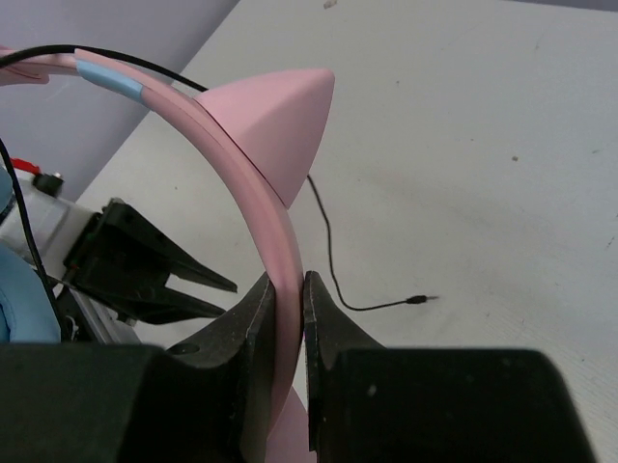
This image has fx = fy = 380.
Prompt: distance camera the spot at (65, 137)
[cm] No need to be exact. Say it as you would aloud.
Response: Seventy-seven centimetres

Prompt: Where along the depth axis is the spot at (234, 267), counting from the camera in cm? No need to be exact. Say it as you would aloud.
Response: Fifty-four centimetres

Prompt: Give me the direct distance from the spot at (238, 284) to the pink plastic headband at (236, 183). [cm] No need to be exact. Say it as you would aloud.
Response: Forty-three centimetres

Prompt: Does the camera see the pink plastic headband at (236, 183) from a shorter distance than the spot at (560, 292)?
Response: Yes

